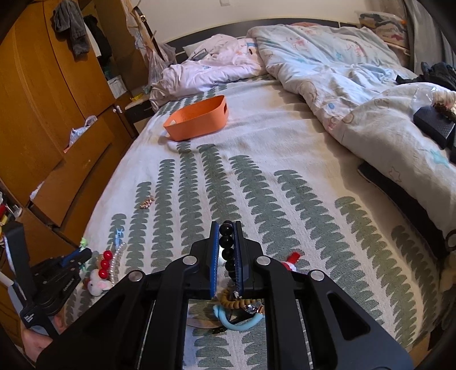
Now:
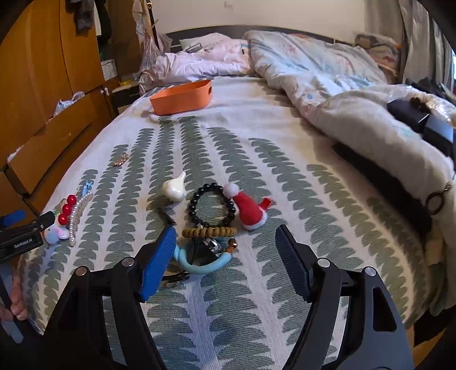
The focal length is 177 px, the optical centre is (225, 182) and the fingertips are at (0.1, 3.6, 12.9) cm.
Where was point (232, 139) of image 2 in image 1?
[257, 176]
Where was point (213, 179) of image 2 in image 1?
[243, 232]
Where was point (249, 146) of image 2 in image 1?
[275, 183]
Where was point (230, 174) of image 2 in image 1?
[259, 225]
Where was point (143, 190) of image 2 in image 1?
[175, 240]
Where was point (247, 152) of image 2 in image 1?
[274, 192]
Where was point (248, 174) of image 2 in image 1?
[277, 224]
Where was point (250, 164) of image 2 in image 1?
[278, 208]
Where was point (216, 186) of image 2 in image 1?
[247, 241]
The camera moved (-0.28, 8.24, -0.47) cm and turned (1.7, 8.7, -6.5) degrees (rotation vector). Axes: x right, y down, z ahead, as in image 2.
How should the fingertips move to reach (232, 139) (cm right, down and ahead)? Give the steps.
Match in image 1: (257, 176)
Lens distortion: small
With the camera's turn undone = (257, 176) rotated by (-1.7, -8.7, 6.5) degrees = (230, 183)
Disparity in y = 183 − 139 = 44 px
Pixels from centre = 183 − 182 = 1 px
Depth = (focal length × move down − pixels from centre × move ahead) ÷ disparity = (177 × 8.24 − 1 × (-0.47)) ÷ 44 = (1458.48 − (-0.47)) ÷ 44 = 1458.95 ÷ 44 = 33.2 cm
Right of the camera ≈ 1.4 cm
Down from the camera ≈ -8.2 cm
From the fingertips = (right, down, depth) − fingertips = (1.4, -8.2, 33.2) − (0.1, 3.6, 12.9) = (1.3, -11.8, 20.3) cm
If I closed now, would that point be between the fingertips? no
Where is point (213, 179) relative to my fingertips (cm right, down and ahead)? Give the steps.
Match in image 1: (243, 232)
Lens distortion: small
With the camera's turn undone = (243, 232) rotated by (-1.7, -8.7, 6.5) degrees = (210, 238)
Disparity in y = 238 − 179 = 59 px
Pixels from centre = 238 − 182 = 56 px
Depth = (focal length × move down − pixels from centre × move ahead) ÷ disparity = (177 × 8.24 − 56 × (-0.47)) ÷ 59 = (1458.48 − (-26.32)) ÷ 59 = 1484.8 ÷ 59 = 25.2 cm
Right of the camera = (x − centre x) × depth ÷ focal length = (213 − 225) × 25.2 ÷ 177 = -1.7 cm
Down from the camera = (y − centre y) × depth ÷ focal length = (179 − 182) × 25.2 ÷ 177 = -0.4 cm
From the fingertips = (right, down, depth) − fingertips = (-1.7, -0.4, 25.2) − (0.1, 3.6, 12.9) = (-1.8, -4.0, 12.3) cm
If I closed now, would that point be between the fingertips? no
